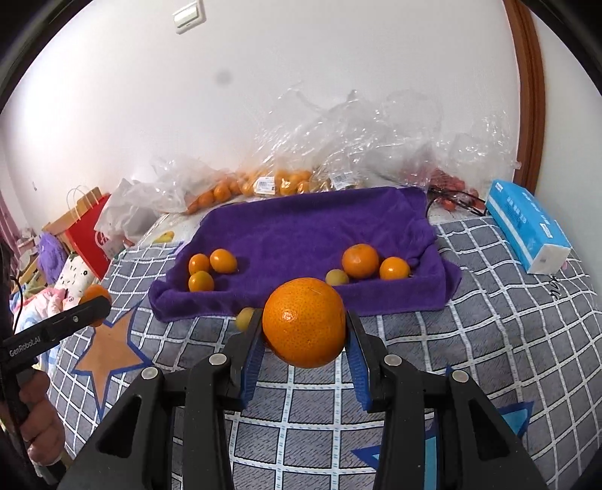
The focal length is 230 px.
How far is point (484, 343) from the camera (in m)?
0.160
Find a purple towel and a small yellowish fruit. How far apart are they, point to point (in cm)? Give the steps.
Purple towel: pixel (301, 230), depth ≈ 35.2 cm
Small yellowish fruit: pixel (337, 278), depth ≈ 24.3 cm
Offset across the image ≈ 7.4 cm
Depth offset = 35.2 - 24.3 = 10.9 cm
Straight-line distance = √(offset across the image² + depth offset²) = √(7.4² + 10.9²) = 13.2 cm
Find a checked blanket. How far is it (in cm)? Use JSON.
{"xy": [489, 302], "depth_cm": 18.7}
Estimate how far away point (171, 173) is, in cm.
38.0
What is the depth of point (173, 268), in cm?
28.0
